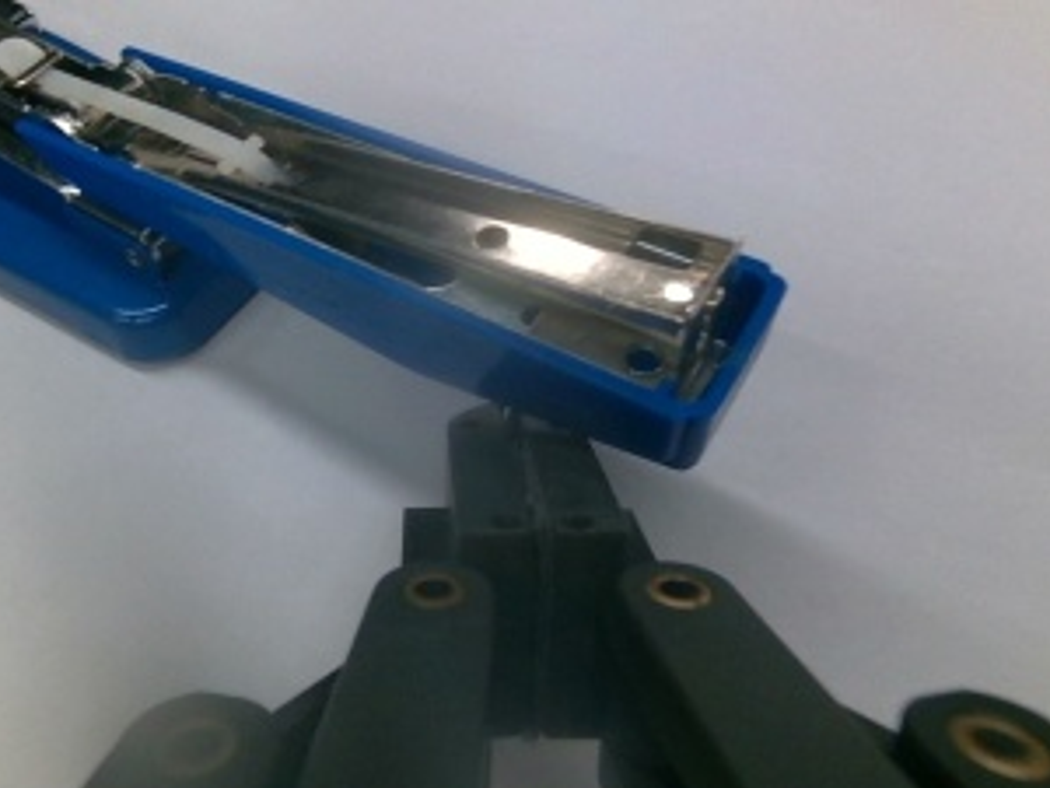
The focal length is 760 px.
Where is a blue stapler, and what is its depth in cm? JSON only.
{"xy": [124, 183], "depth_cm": 11.4}
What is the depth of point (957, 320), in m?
0.131
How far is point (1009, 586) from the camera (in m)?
0.106
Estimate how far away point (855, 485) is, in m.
0.115
